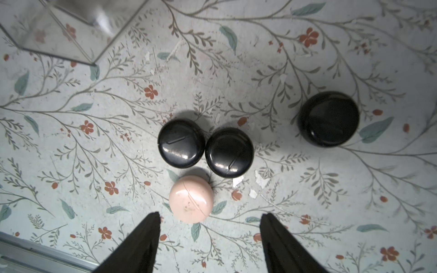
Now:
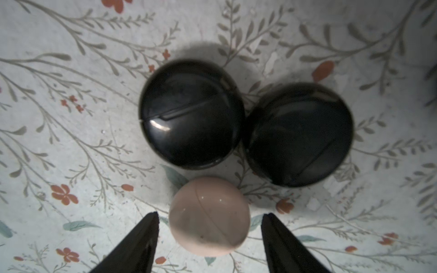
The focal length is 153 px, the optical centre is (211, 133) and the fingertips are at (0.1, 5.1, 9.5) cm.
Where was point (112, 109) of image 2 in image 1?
[144, 139]
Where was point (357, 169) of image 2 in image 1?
[272, 171]
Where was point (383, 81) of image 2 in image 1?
[271, 125]
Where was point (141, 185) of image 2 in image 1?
[155, 182]
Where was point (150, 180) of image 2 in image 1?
[160, 178]
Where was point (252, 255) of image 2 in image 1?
[221, 233]
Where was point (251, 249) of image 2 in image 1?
[220, 227]
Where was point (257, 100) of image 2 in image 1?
[211, 134]
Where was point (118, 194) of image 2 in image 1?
[142, 187]
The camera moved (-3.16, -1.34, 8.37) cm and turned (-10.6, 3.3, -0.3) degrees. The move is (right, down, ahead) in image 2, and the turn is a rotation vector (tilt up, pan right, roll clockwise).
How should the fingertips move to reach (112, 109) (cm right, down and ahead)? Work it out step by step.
In image 1: (144, 139)
Lens distortion: small
Without the rotation = (144, 139) rotated by (10.6, -3.3, 0.3) degrees = (132, 110)
Disparity in x = 132 − 112 = 20 px
Pixels from centre = 132 − 211 = -79 px
Depth = (focal length × move right − pixels from centre × move ahead) ÷ disparity = (153 × (-3.16) − (-79) × 8.37) ÷ 20 = (-483.48 − (-661.23)) ÷ 20 = 177.75 ÷ 20 = 8.9 cm
Right of the camera = (x − centre x) × depth ÷ focal length = (112 − 211) × 8.9 ÷ 153 = -5.8 cm
Down from the camera = (y − centre y) × depth ÷ focal length = (109 − 133) × 8.9 ÷ 153 = -1.4 cm
Offset = (right, down, depth) − fingertips = (-5.8, -1.4, 8.9) − (0.1, 5.1, 9.5) = (-5.9, -6.5, -0.6) cm
Is that point where the fingertips would close? no
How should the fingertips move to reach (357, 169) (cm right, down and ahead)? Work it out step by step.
In image 1: (272, 171)
Lens distortion: small
Without the rotation = (272, 171) rotated by (10.6, -3.3, 0.3) degrees = (260, 142)
Disparity in x = 260 − 357 = -97 px
Pixels from centre = 260 − 211 = 49 px
Depth = (focal length × move right − pixels from centre × move ahead) ÷ disparity = (153 × (-3.16) − 49 × 8.37) ÷ (-97) = (-483.48 − 410.13) ÷ (-97) = -893.61 ÷ (-97) = 9.2 cm
Right of the camera ≈ 8.8 cm
Down from the camera ≈ 2.0 cm
Offset = (right, down, depth) − fingertips = (8.8, 2.0, 9.2) − (0.1, 5.1, 9.5) = (8.7, -3.1, -0.3) cm
Is that point where the fingertips would close? no
